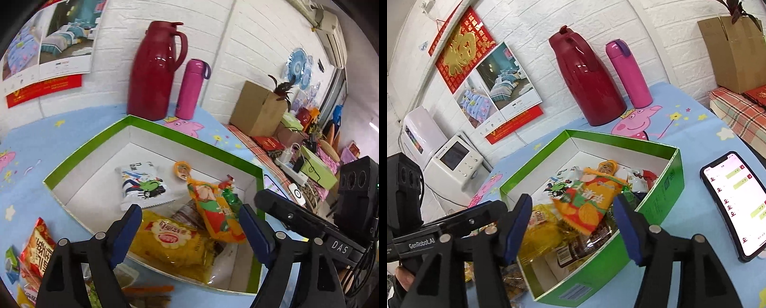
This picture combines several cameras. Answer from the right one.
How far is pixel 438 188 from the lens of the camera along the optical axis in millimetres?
722

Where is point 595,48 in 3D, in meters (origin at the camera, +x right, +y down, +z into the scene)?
(0.064, -0.348, 0.465)

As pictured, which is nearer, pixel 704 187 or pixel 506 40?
pixel 704 187

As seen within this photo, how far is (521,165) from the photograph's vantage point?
58.3 cm

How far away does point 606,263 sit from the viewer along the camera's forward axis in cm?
12.7

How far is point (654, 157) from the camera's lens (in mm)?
197

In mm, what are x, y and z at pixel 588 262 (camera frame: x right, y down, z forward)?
(10, 89, 114)

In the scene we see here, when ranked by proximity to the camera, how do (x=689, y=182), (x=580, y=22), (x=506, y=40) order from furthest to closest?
(x=506, y=40), (x=580, y=22), (x=689, y=182)

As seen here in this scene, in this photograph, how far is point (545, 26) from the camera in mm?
431

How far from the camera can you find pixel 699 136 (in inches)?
9.05

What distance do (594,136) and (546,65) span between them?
38.3 centimetres

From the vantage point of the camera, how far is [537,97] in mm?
574

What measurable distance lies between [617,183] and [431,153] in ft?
2.892

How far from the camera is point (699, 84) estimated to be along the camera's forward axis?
451 millimetres

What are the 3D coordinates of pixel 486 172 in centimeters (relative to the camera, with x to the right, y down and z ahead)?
(-52.3, 11.0, 86.0)

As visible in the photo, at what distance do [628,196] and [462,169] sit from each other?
0.802m

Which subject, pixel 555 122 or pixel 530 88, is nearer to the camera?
pixel 530 88

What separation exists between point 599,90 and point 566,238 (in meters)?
0.378

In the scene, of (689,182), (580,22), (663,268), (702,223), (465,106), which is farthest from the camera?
(465,106)

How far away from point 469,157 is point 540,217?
2.472 feet

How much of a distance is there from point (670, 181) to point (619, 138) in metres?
0.105

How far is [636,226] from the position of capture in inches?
3.14

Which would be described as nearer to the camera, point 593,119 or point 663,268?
point 663,268
